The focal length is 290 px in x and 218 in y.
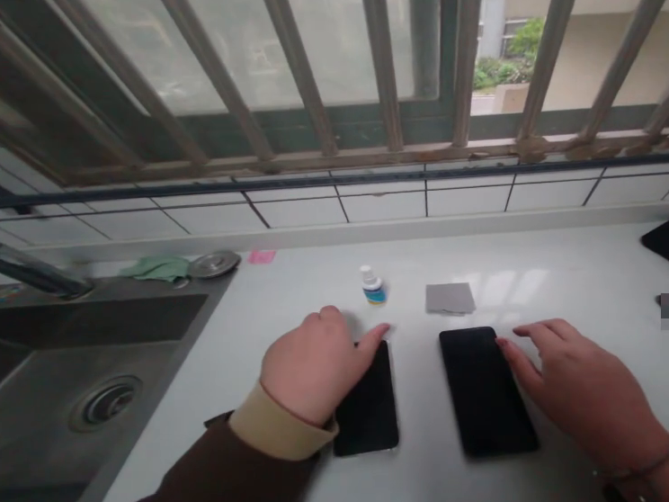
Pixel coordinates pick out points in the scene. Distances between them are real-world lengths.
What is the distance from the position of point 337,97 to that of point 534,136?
0.348m

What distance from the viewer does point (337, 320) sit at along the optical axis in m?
0.338

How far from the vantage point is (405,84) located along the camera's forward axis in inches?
18.05

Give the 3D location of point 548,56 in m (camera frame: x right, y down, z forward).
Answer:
(0.254, -0.315, 0.281)

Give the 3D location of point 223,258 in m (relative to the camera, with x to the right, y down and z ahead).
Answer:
(-0.190, 0.017, 0.608)

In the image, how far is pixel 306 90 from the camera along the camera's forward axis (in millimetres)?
378

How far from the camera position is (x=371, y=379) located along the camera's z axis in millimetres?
343

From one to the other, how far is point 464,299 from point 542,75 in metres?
0.420

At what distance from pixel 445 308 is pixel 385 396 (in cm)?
16.9

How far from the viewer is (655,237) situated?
0.380 meters

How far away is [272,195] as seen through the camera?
52.4 cm

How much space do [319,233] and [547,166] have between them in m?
0.430

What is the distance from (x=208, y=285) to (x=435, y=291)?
39.9 cm

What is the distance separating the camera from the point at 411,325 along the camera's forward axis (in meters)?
0.403

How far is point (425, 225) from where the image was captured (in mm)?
526

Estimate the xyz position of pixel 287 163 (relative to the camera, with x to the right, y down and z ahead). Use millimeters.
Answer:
(-66, -178, 471)

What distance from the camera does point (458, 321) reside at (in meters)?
0.388
